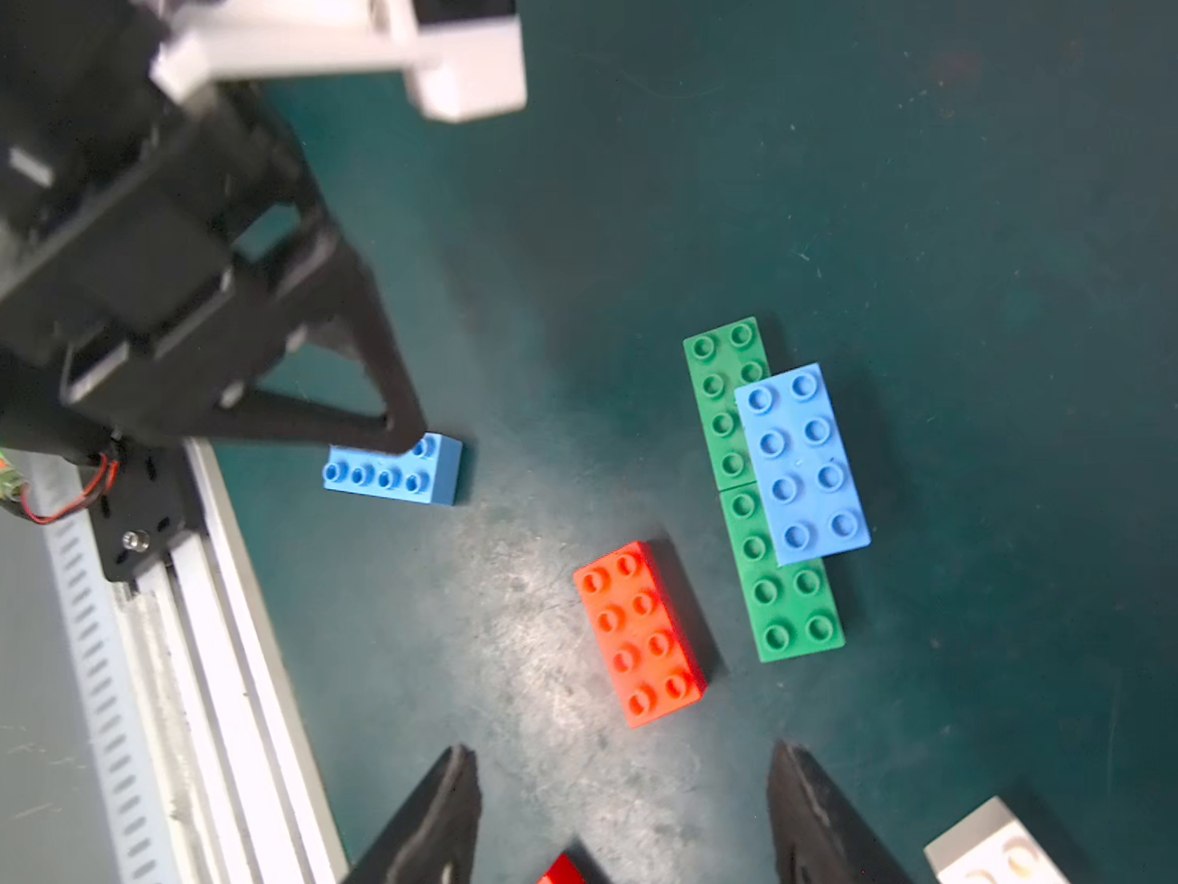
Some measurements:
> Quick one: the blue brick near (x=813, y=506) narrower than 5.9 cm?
Yes.
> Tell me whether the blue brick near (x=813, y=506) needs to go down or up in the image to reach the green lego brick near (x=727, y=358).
Up.
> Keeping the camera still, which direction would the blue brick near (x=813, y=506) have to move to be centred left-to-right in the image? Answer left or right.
Left.
